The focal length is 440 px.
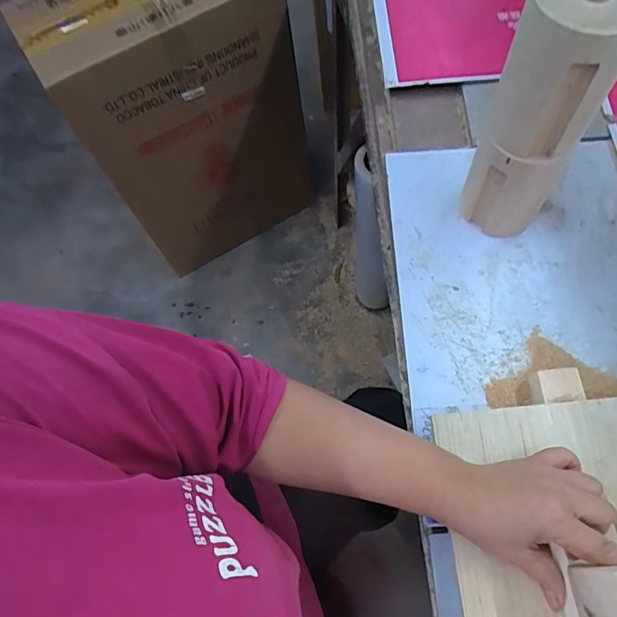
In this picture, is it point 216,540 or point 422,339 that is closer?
point 216,540

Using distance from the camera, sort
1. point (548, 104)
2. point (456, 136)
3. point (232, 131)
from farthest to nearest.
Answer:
point (232, 131) → point (456, 136) → point (548, 104)

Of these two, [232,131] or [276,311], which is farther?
[276,311]

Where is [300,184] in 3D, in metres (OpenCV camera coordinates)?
(-0.017, -0.352, 1.404)

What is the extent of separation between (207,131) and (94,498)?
1.012m

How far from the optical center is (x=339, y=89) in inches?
42.87

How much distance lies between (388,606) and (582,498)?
0.862 m

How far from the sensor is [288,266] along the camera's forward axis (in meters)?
1.315

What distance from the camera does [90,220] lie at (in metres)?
1.510

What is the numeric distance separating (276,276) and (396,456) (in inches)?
41.74

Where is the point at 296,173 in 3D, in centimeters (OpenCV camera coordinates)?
(-2.7, -37.4, 136.9)

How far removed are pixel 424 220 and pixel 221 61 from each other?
2.291 feet

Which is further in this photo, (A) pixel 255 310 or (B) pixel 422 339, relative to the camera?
(A) pixel 255 310

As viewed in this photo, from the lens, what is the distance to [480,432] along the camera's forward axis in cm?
34.3

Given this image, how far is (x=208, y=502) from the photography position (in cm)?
20.9

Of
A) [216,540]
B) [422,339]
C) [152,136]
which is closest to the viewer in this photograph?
[216,540]

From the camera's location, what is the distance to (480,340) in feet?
1.362

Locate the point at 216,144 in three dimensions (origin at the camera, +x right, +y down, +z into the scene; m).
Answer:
(-0.201, -0.352, 1.081)

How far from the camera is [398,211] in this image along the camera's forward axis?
0.507 m

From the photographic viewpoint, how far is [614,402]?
34.6 centimetres

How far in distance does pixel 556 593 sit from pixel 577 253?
13.10 inches

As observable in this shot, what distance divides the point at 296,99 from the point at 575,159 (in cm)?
84.4

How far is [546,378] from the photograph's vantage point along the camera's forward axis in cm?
36.3
